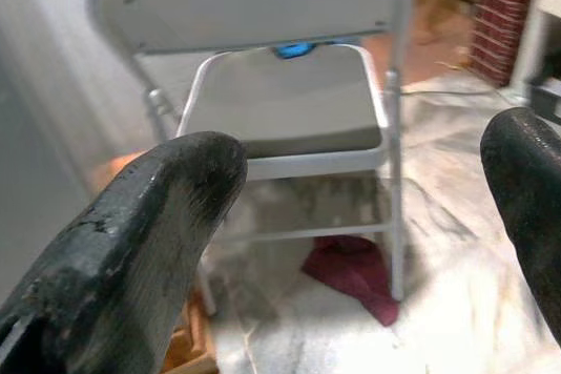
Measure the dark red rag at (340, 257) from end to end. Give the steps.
Actual size ~ 21.6 cm
Opposite edges: (314, 240), (389, 291)
Apparent size = sqrt((389 - 314)**2 + (291 - 240)**2) = 91 px
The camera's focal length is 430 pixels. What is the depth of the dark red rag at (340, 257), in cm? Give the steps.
Distance from the camera = focal length * actual size / apparent size = 430 * 21.6 / 91 = 102.1 cm
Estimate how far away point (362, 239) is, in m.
1.021
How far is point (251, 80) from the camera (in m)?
0.905
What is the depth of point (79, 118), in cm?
81.3
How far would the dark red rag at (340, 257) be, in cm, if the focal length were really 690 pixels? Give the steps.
Distance from the camera = focal length * actual size / apparent size = 690 * 21.6 / 91 = 163.8 cm
